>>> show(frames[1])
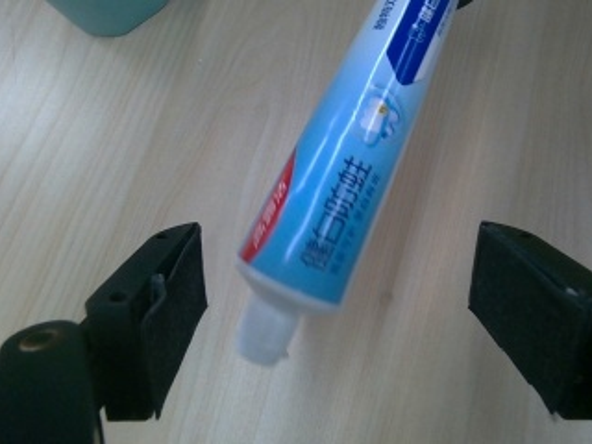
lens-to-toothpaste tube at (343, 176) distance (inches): 4.3
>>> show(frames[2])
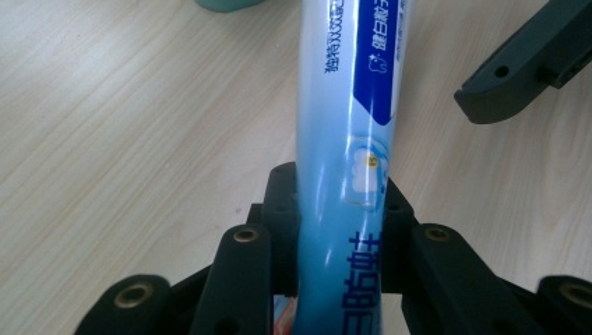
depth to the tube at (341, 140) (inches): 2.8
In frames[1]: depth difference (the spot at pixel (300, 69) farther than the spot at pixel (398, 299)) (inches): 1.4
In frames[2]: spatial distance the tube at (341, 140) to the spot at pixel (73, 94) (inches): 8.9
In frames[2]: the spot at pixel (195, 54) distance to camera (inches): 9.0
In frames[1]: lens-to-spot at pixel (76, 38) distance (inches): 9.7
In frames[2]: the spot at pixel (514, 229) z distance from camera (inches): 6.9
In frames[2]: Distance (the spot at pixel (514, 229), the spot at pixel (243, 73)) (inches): 8.0
